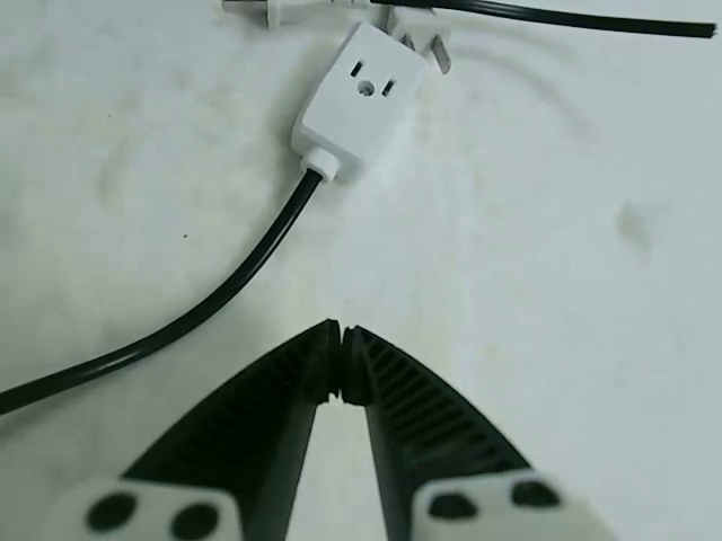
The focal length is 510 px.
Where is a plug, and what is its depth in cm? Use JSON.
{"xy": [346, 123], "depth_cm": 15.9}
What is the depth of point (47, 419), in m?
0.136
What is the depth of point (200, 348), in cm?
15.0
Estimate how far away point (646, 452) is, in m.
0.178
